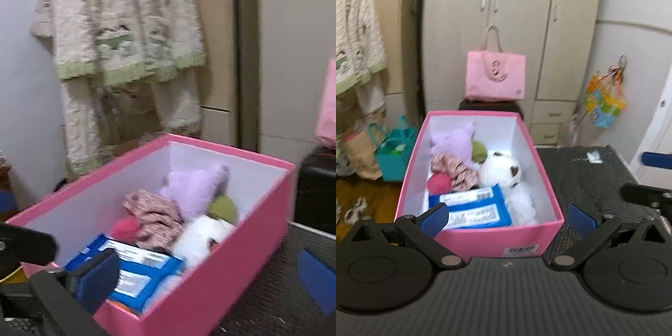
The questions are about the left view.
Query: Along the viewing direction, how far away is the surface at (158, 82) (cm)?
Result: 134.9
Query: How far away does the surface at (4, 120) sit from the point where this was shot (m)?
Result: 1.465
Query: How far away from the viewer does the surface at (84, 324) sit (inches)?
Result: 2.6
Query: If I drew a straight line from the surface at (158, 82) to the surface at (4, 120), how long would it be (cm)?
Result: 73.5
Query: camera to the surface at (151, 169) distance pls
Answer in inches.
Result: 20.1
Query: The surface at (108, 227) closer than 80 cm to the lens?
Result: Yes.
